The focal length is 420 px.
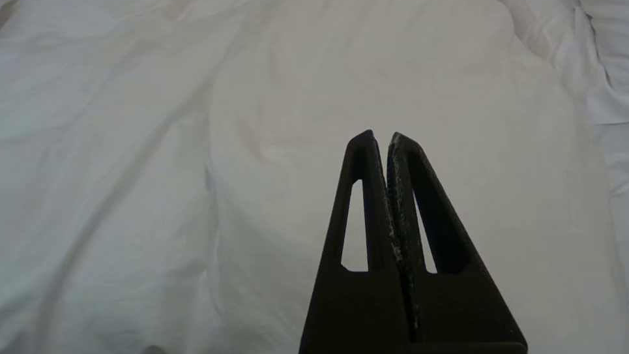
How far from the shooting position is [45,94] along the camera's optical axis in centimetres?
53.7

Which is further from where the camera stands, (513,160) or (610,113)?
(610,113)

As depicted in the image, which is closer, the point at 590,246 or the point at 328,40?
the point at 590,246

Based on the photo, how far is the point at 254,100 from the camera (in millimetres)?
381

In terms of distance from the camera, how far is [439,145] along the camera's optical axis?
1.148ft

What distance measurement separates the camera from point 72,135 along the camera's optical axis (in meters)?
0.451

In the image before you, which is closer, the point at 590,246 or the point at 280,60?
the point at 590,246

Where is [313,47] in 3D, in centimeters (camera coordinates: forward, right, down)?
(43.8, -0.1, -13.5)

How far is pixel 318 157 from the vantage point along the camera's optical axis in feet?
1.113

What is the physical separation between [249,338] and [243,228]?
9.2 centimetres

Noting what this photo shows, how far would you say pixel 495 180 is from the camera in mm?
335

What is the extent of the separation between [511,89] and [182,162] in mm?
329

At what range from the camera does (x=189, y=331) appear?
399 mm

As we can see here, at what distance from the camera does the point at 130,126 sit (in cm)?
45.0

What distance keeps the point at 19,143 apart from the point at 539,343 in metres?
0.523

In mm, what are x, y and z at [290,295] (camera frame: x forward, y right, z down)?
(319, -17, 88)

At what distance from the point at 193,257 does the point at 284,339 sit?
0.401 feet

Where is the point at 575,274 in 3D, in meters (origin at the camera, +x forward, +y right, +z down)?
(0.317, 0.208, 0.078)

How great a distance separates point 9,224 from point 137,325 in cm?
14.9

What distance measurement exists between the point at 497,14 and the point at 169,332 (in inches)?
19.43

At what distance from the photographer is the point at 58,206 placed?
40.9 cm
